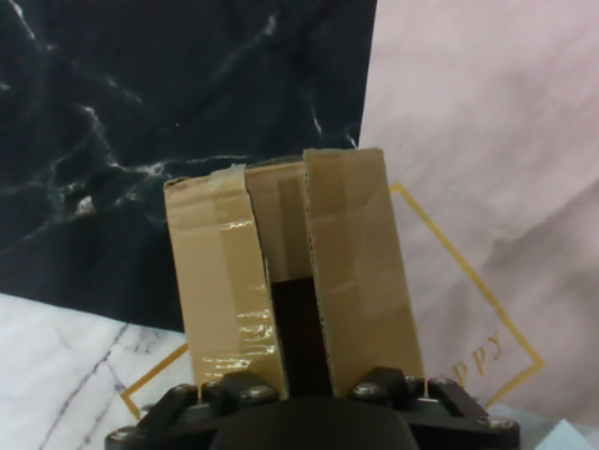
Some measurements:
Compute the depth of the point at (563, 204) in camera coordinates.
The point at (563, 204) sits about 41.0 centimeters away.
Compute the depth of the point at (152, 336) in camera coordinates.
The point at (152, 336) sits about 42.2 centimeters away.
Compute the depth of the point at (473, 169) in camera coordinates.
The point at (473, 169) sits about 41.3 centimeters away.
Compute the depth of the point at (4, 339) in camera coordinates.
The point at (4, 339) sits about 42.6 centimeters away.
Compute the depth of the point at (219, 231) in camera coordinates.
The point at (219, 231) sits about 26.1 centimeters away.
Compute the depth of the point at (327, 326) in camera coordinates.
The point at (327, 326) sits about 25.4 centimeters away.
